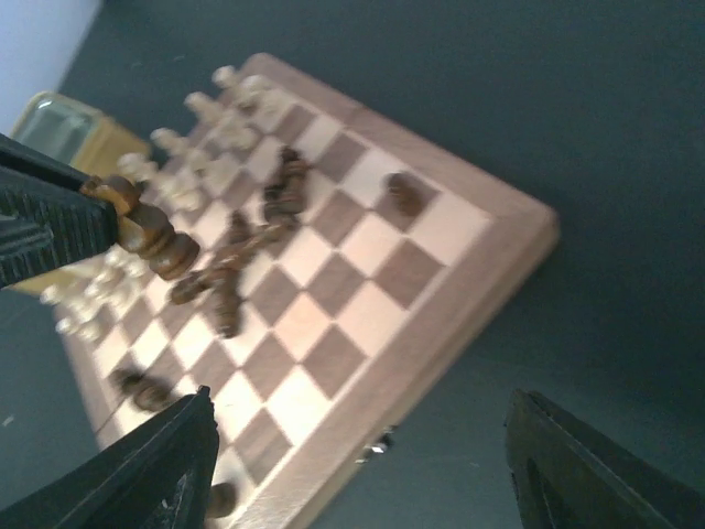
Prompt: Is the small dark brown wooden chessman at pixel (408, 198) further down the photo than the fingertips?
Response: No.

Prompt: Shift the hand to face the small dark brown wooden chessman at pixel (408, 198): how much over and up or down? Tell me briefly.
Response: Adjust 26 mm right and 5 mm up.

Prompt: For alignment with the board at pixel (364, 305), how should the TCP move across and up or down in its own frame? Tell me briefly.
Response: The gripper should go 3 mm right and 49 mm down.

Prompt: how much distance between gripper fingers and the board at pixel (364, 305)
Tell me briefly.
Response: Around 138 mm, I'd say.

